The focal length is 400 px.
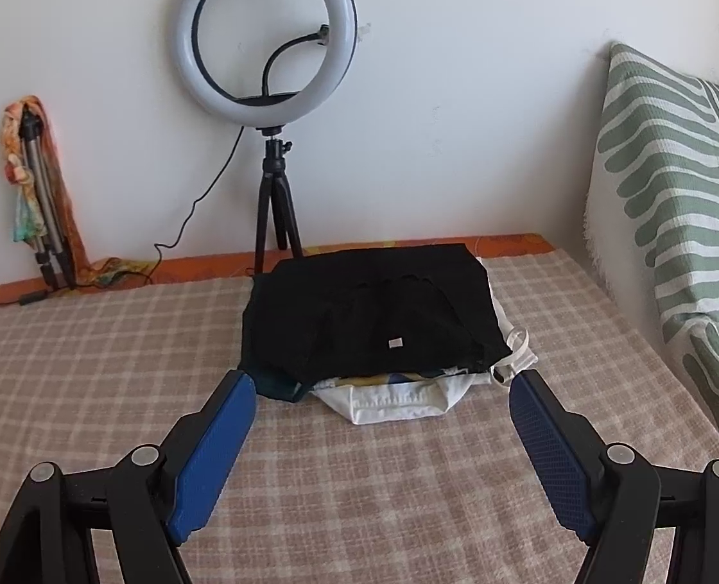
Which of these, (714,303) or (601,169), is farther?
(601,169)

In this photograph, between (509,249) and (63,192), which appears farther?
(509,249)

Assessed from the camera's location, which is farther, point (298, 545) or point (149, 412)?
point (149, 412)

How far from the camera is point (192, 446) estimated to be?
7.7 cm

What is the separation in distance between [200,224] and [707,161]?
90.3 cm

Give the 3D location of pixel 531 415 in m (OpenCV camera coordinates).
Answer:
(0.044, 0.032, 0.091)

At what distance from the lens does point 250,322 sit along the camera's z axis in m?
0.41

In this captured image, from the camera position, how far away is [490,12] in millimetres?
454

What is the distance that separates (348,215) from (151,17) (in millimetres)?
445

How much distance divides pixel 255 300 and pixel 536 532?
381 millimetres

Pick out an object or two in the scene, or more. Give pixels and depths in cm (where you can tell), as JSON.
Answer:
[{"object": "striped throw", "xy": [705, 240], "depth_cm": 45.7}, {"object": "ring light", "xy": [185, 29]}, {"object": "checked cloth", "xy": [391, 516], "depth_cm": 29.8}]

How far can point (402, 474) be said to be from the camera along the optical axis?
33.3 centimetres

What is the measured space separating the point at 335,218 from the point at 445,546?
1.654 feet

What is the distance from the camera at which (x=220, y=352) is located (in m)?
0.45

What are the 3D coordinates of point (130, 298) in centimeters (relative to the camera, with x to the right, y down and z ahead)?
(-35.2, 1.4, 53.2)

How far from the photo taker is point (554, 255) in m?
0.64

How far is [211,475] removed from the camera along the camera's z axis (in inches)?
3.17

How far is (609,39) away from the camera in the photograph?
0.48 m
